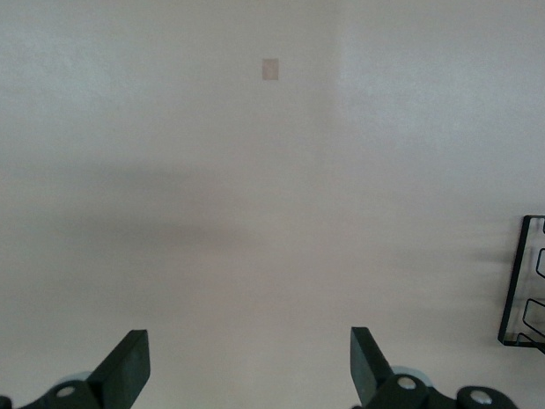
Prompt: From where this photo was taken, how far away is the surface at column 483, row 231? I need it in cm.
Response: 54.0 centimetres.

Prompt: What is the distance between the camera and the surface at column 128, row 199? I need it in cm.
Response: 54.0 centimetres.

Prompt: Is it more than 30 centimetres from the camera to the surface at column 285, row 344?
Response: Yep.

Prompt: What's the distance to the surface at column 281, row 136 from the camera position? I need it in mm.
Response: 515 millimetres.

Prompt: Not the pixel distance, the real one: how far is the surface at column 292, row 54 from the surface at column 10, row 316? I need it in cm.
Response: 64.3 centimetres.

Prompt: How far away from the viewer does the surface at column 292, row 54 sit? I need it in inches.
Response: 19.3 inches.

